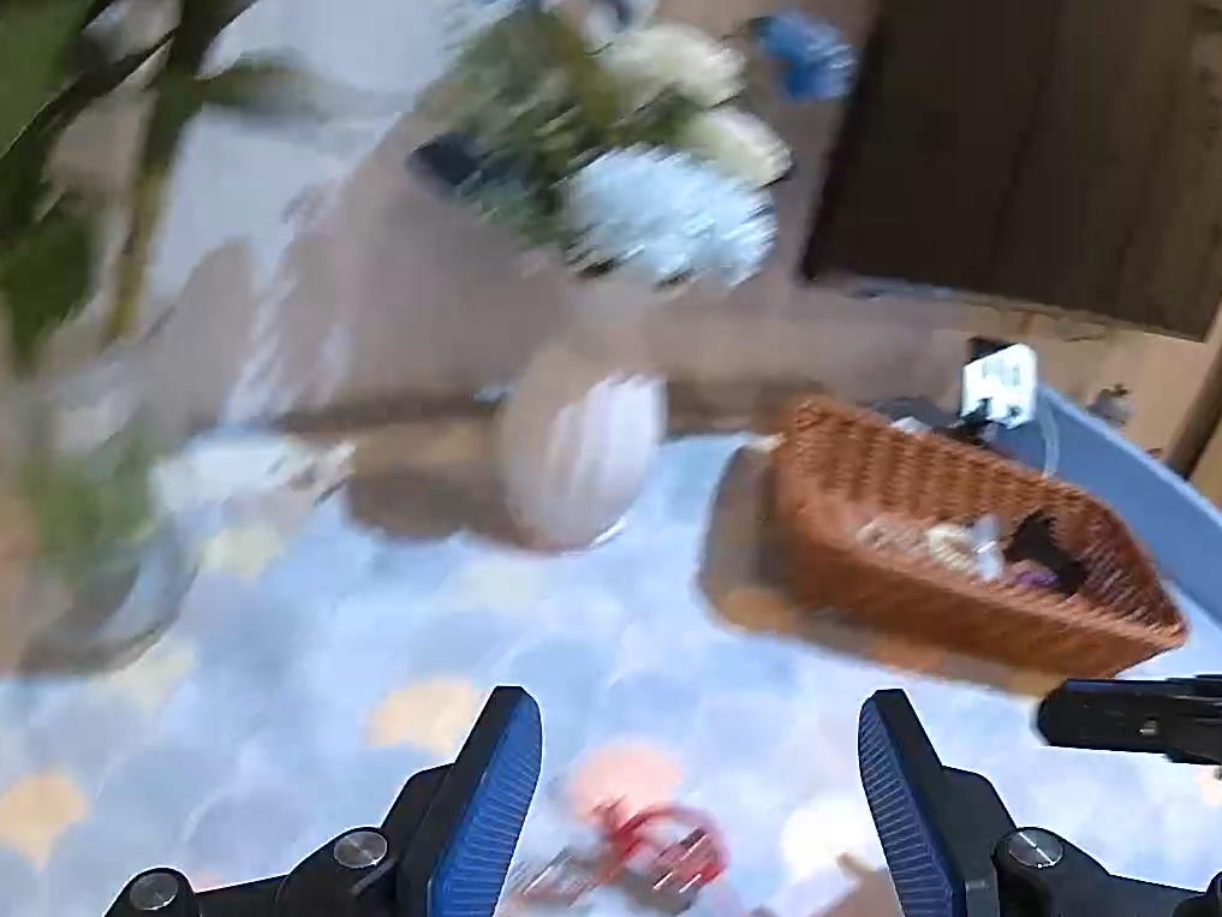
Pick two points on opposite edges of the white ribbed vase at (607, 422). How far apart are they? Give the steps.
Real span ≈ 8.5 cm
Endpoints: (516, 383), (660, 445)
Span in the image = √((660 - 516)² + (445 - 383)²) = 157 px
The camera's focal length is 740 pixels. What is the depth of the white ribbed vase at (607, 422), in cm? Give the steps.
Distance = focal length · real span / span in the image = 740 · 8.5 / 157 = 40.1 cm
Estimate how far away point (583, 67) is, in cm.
31.5
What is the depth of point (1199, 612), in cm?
57.9
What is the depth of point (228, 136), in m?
0.29
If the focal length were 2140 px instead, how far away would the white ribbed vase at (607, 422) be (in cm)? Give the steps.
Distance = focal length · real span / span in the image = 2140 · 8.5 / 157 = 115.9 cm
